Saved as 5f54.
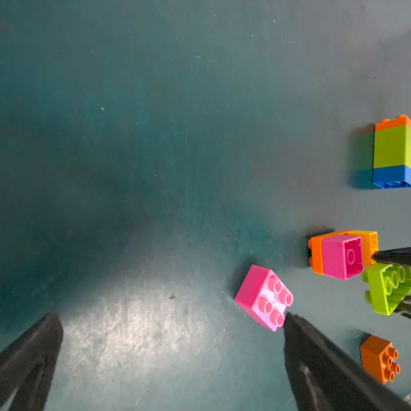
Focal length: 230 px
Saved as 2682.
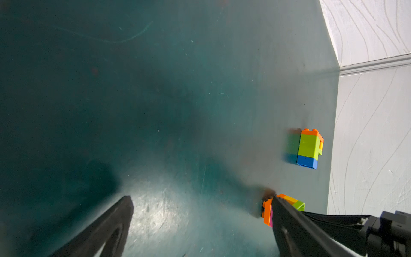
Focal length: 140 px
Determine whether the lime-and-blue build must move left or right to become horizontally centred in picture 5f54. left
